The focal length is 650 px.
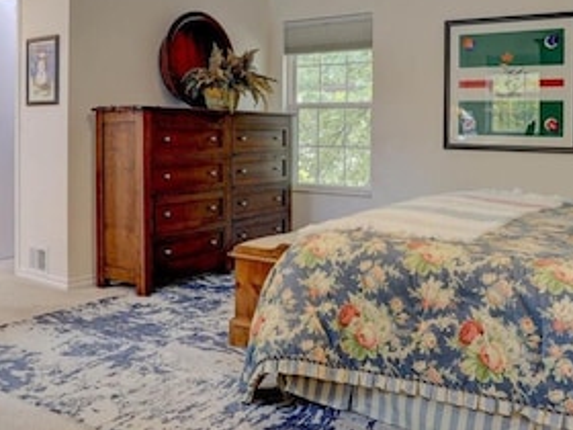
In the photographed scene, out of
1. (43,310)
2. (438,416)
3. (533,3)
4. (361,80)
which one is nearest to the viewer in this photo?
(438,416)

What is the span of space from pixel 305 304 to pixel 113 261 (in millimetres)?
2347

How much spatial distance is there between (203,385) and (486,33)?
341cm

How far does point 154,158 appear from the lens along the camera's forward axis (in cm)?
419

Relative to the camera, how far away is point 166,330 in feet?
11.5

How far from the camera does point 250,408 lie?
2.58 metres

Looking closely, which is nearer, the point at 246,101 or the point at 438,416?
the point at 438,416

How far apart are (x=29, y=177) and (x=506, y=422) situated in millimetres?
3517

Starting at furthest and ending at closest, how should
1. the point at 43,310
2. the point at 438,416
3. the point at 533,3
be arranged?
1. the point at 533,3
2. the point at 43,310
3. the point at 438,416

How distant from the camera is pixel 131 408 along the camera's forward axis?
101 inches

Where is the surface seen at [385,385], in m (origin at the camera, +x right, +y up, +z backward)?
(0.33, -0.57, -2.32)

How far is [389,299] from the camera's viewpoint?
2.30m

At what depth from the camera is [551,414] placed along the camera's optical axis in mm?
2070

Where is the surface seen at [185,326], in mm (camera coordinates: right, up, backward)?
(-550, -585, -3571)

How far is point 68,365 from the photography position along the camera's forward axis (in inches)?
117

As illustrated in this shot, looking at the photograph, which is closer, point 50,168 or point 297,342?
point 297,342

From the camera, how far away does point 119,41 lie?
4494 millimetres

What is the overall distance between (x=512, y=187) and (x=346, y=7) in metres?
2.02

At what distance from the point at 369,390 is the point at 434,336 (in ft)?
1.24

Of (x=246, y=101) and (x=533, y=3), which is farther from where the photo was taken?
(x=246, y=101)

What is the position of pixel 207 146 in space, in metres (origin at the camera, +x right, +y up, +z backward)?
(-0.57, 0.50, -4.60)

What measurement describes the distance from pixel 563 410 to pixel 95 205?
3.28 meters

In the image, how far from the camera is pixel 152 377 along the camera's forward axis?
2.85 meters
